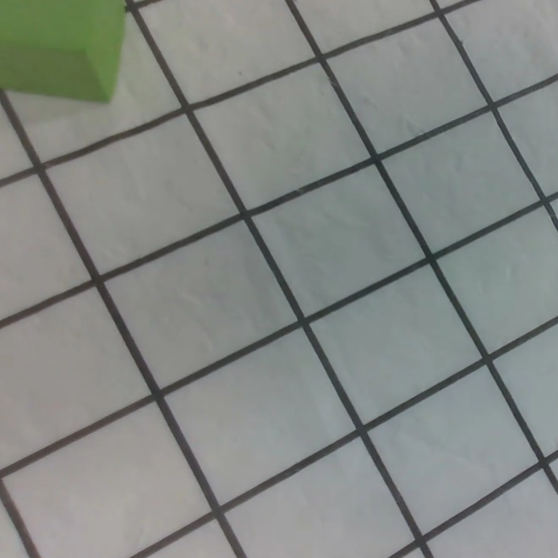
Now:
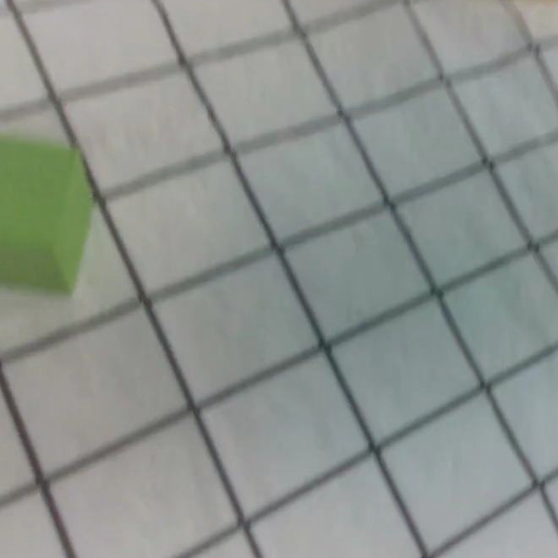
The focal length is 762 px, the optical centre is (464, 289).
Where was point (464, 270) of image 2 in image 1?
[515, 91]
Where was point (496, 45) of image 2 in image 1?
out of view
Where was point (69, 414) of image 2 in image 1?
[116, 224]
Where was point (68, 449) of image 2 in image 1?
[117, 258]
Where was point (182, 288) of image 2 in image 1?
[221, 101]
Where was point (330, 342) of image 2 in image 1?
[374, 163]
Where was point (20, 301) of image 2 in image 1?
[60, 108]
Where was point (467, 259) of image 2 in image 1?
[519, 78]
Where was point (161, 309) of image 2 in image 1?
[202, 122]
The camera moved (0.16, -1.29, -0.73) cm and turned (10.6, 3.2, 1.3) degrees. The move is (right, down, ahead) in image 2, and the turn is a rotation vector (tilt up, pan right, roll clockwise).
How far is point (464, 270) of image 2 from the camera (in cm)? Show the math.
Same point in image 1: (515, 91)
Lens distortion: small
With the camera's turn undone = (515, 91) rotated by (-10.6, -3.2, -1.3) degrees = (469, 236)
Disparity in y = 236 - 270 = -34 px
Pixels from centre = 236 - 289 = -53 px
Depth = (focal length * move down - pixels from centre * move ahead) / disparity = (762 * (-1.29) - (-53) * (-0.73)) / (-34) = (-982.98 - 38.69) / (-34) = -1021.67 / (-34) = 30.0 cm
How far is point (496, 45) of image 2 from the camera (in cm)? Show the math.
Same point in image 1: out of view, so can't triangulate
Estimated depth ~ 34.5 cm
